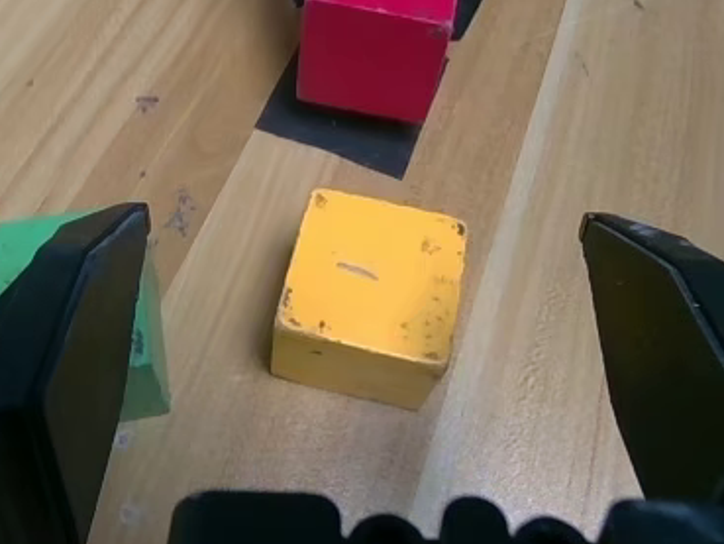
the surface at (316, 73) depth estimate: 222 millimetres
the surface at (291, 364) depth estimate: 189 millimetres
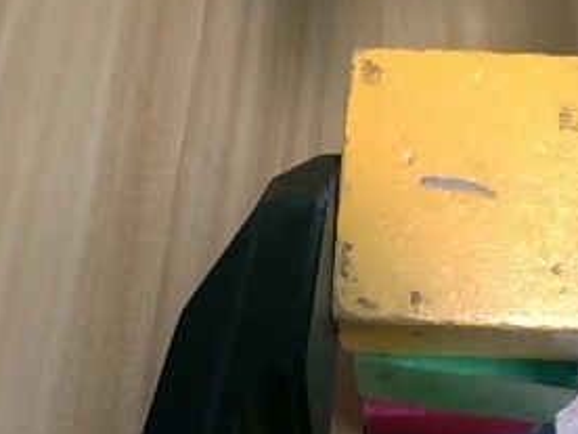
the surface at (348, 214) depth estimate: 106 millimetres
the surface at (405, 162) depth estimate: 107 millimetres
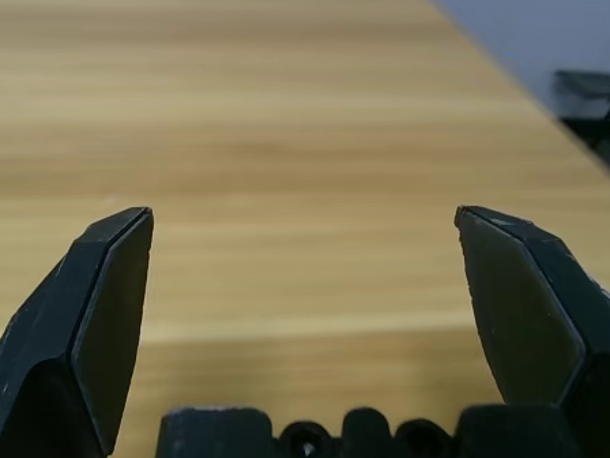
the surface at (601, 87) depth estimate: 1669 millimetres
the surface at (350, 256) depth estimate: 220 millimetres
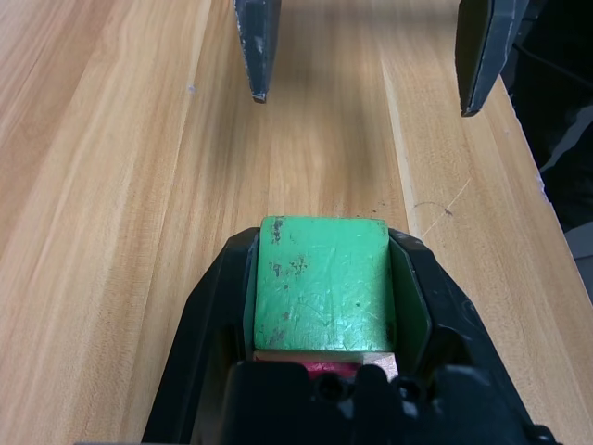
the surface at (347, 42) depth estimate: 290 millimetres
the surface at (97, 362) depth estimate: 165 millimetres
